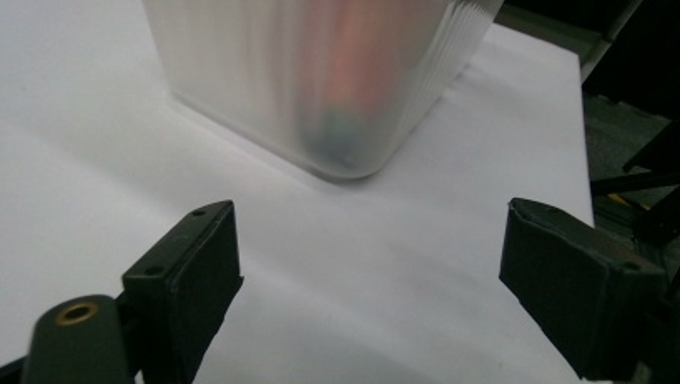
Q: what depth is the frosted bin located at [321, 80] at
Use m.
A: About 0.13 metres.
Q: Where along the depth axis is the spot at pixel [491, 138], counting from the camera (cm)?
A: About 23 centimetres.
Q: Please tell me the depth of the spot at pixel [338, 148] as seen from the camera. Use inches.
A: About 6 inches.
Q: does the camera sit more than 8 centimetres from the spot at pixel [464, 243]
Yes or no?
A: Yes.
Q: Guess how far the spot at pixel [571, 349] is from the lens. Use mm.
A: About 72 millimetres.
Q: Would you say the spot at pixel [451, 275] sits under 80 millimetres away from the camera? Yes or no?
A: No.
